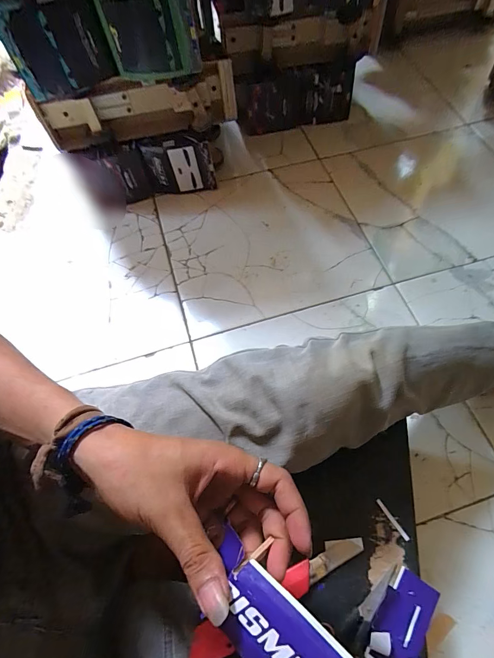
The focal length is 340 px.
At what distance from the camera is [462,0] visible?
99.9 cm

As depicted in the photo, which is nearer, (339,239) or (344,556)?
(344,556)

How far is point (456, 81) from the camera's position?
38.64 inches

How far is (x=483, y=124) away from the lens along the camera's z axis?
0.90 meters

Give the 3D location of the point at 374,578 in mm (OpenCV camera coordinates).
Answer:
(127, 249, 295)

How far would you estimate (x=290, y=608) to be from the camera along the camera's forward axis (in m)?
0.16

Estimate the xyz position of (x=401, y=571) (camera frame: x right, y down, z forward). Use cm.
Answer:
(15.4, 24.2, 29.3)

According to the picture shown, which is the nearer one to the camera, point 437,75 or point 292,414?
point 292,414

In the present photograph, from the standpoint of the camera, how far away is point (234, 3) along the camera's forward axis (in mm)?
799

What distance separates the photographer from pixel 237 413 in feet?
0.96

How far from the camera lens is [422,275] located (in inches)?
26.02

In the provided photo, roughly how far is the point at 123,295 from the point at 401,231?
0.58 meters

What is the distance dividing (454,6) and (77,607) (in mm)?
1518

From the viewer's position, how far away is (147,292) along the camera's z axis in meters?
0.71

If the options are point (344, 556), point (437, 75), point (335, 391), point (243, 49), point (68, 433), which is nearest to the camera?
point (68, 433)

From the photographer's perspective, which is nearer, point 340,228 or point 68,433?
point 68,433

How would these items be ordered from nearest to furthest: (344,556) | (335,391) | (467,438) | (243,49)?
(335,391) < (344,556) < (467,438) < (243,49)

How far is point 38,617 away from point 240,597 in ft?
0.84

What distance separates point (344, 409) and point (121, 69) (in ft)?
2.23

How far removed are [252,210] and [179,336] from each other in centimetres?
33.9

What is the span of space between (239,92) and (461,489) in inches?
36.01

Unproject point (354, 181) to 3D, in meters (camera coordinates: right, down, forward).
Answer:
(0.252, -0.322, 0.820)

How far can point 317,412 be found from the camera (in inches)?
10.54
